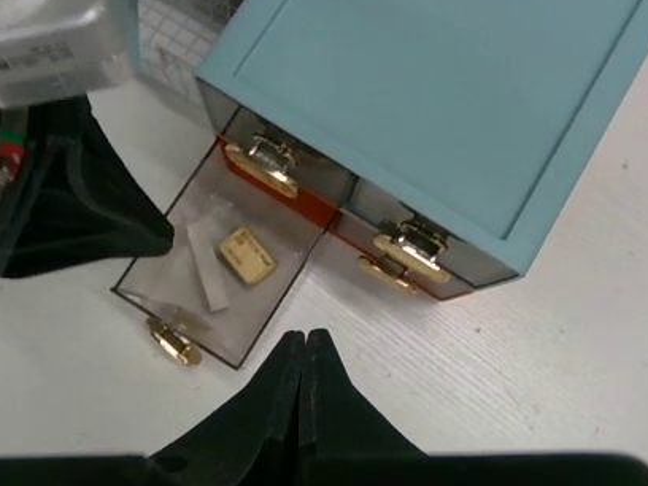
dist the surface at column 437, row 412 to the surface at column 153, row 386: 0.18 m
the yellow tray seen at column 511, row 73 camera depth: not in view
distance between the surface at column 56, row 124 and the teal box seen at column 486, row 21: 0.19 m
